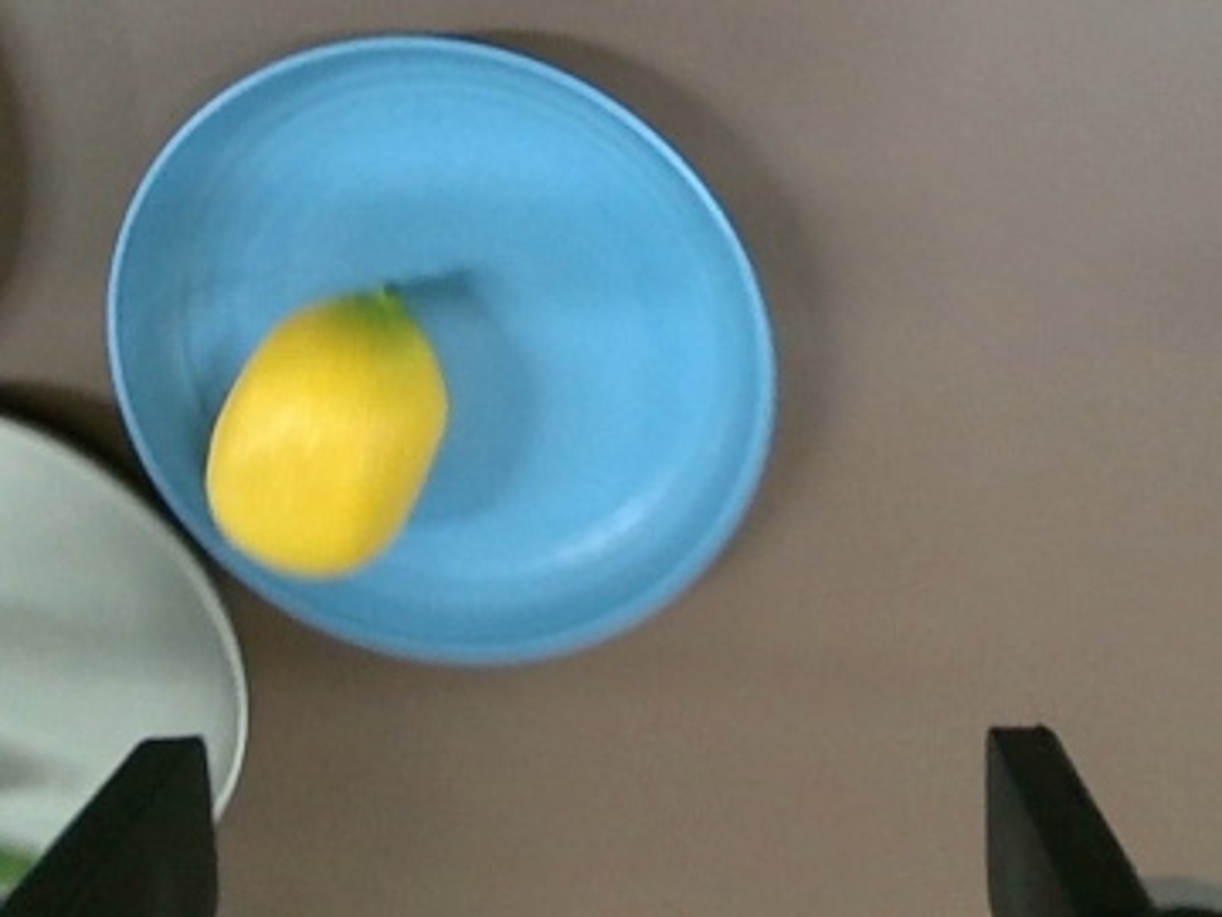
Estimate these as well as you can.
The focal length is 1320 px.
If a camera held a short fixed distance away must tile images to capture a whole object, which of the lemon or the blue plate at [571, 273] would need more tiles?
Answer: the blue plate
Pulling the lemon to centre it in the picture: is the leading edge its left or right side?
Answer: right
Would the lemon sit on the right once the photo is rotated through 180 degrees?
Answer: yes
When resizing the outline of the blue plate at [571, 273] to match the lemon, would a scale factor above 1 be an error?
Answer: yes
